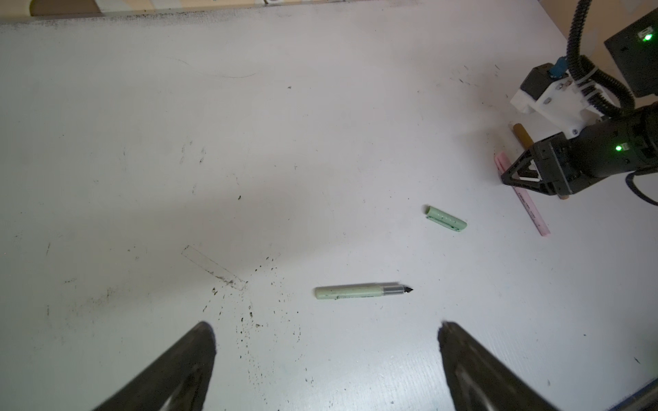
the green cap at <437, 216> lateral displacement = Right: 15.7 centimetres.
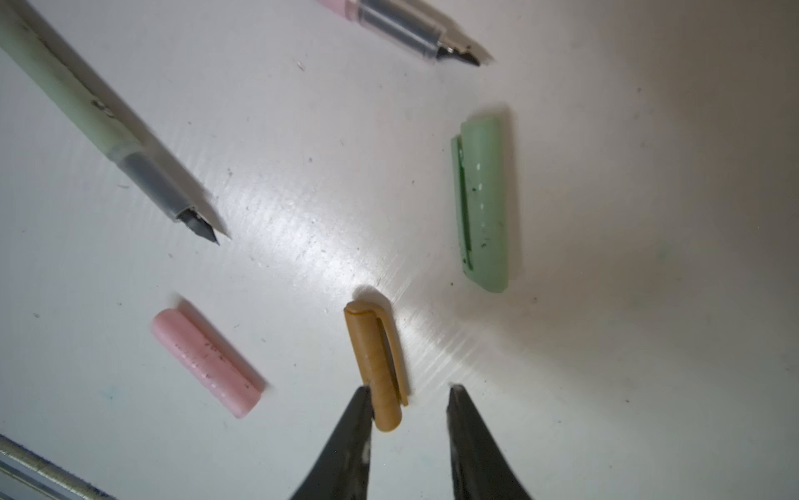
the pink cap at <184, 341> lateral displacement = Left: 9.9 centimetres.
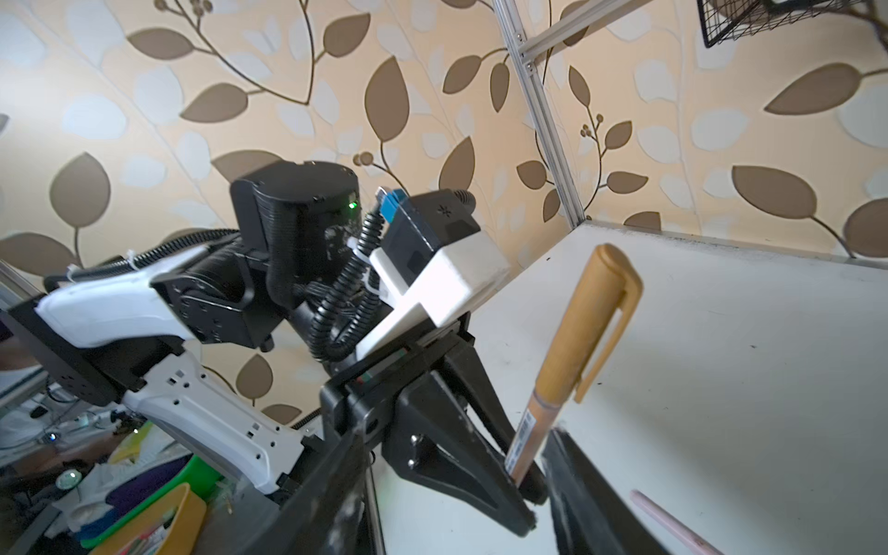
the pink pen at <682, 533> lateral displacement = Right: 21.7 centimetres.
